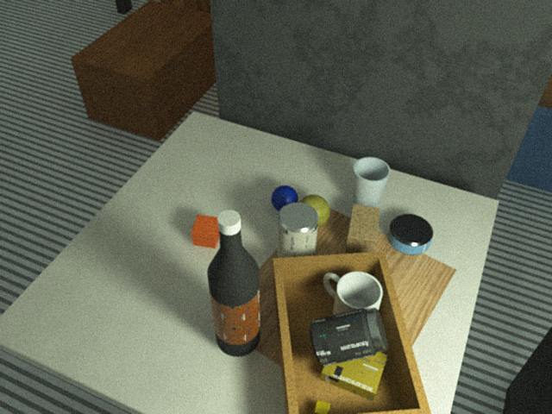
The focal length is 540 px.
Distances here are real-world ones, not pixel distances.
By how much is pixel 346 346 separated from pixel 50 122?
2.137 m

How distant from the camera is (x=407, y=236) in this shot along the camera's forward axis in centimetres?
103.9

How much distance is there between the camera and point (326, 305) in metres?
0.966

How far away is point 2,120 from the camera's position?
98.72 inches

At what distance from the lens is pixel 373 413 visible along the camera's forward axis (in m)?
0.757

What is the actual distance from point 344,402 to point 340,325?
132 mm

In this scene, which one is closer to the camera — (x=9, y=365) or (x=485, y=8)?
(x=485, y=8)

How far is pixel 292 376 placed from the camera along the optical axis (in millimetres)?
795

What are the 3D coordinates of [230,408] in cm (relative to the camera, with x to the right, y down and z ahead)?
(-7.1, 31.4, 83.7)

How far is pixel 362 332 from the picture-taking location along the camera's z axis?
0.794m

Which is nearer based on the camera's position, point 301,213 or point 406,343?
point 406,343

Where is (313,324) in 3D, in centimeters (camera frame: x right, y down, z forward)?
(5.8, 18.3, 83.3)

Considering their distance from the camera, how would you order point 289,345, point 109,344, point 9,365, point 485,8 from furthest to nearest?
point 9,365, point 485,8, point 109,344, point 289,345

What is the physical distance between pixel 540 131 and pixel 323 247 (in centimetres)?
139.4

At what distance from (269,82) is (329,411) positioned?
0.854 metres

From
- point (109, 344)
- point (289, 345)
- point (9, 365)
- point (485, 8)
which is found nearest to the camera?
point (289, 345)

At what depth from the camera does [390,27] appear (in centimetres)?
115.2

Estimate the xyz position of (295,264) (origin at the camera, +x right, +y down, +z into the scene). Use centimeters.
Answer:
(3.4, 10.1, 94.4)

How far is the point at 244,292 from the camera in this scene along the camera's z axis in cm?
77.2

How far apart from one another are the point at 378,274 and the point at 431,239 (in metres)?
0.160

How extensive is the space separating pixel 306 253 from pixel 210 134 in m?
0.460

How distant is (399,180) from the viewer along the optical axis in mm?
1200
